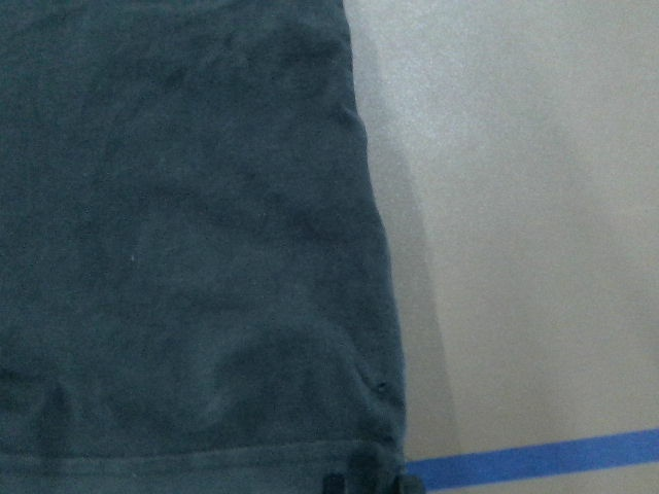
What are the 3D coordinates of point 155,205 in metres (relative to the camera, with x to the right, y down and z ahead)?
(-0.067, -0.015, 0.183)

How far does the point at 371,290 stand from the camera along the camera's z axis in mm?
160

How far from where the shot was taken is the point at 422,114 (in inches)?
7.41

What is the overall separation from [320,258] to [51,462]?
11.6cm

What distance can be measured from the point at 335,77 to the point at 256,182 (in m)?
0.051

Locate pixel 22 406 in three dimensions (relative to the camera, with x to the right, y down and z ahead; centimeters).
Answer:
(-10.9, 5.7, 16.7)

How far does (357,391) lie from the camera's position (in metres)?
0.151

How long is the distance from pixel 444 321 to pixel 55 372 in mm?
139

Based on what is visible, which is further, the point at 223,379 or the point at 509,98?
the point at 509,98

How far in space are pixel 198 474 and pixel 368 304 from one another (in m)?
0.080

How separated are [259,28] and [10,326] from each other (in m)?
0.150

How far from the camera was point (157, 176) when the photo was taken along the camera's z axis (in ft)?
0.610

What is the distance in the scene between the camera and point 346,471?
149 millimetres

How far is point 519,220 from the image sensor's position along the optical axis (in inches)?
6.89

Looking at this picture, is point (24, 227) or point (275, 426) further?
point (24, 227)

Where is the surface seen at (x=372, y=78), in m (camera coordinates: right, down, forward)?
(0.017, -0.068, 0.194)

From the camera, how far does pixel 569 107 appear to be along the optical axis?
184mm

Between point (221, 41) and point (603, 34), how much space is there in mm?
155

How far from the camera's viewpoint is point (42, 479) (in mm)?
161

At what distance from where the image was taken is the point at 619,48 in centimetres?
18.9

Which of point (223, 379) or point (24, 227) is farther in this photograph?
point (24, 227)
